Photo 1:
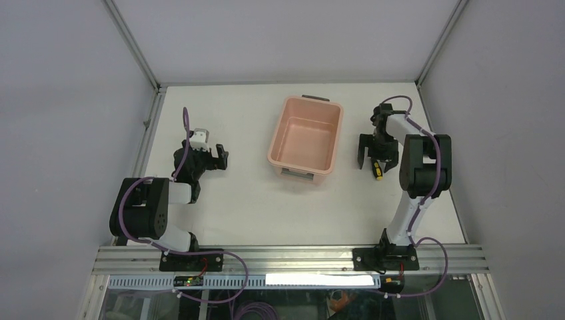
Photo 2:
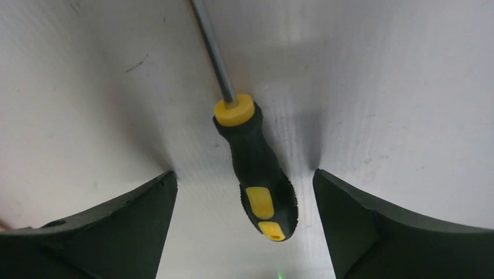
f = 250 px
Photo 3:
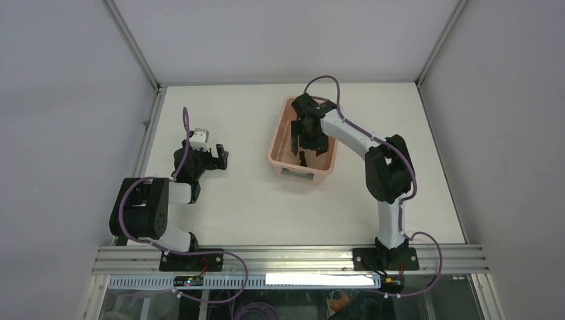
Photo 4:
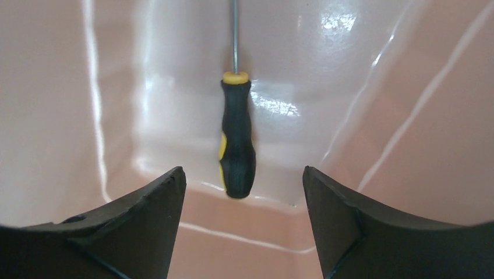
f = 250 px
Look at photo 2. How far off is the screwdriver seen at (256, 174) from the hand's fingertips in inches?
1.1 inches.

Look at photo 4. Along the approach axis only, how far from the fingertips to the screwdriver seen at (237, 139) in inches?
1.7 inches.

